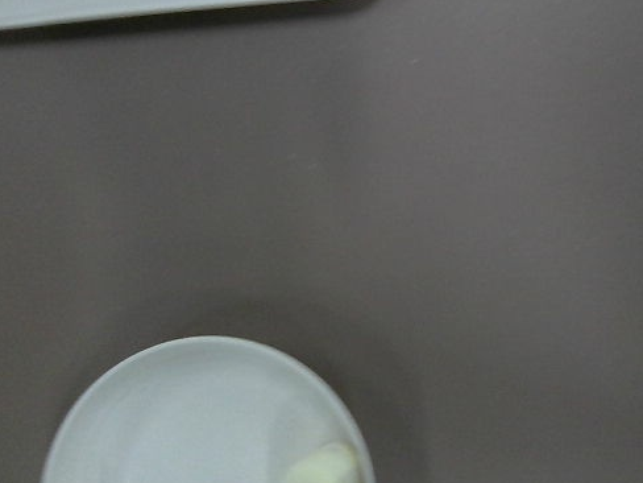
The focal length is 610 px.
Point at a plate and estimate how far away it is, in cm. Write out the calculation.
Pixel: (191, 430)
Edge pixels: (59, 429), (357, 429)
Span in the image = 357 − 59 = 298 px
Physical span ≈ 17.2 cm
Distance from the camera = focal length × physical span ÷ span in the image = 610 × 17.2 ÷ 298 = 35.2 cm
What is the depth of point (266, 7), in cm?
38.1
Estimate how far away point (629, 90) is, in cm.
36.7
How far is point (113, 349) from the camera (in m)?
0.38
